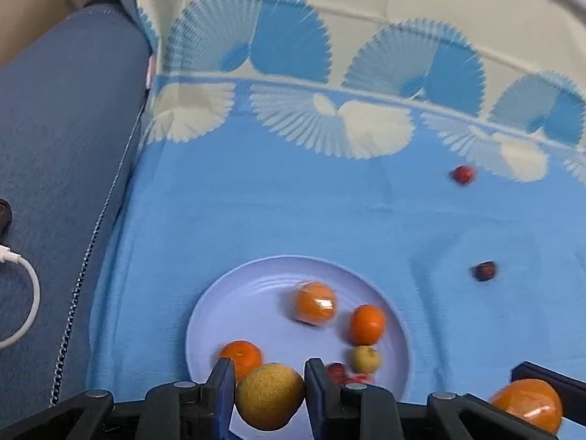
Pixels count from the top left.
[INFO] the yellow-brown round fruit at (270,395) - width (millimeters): 24
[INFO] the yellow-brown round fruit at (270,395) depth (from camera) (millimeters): 126
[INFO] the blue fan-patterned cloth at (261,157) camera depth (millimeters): 537
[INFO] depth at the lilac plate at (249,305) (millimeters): 377
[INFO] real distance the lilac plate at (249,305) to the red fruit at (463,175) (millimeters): 382
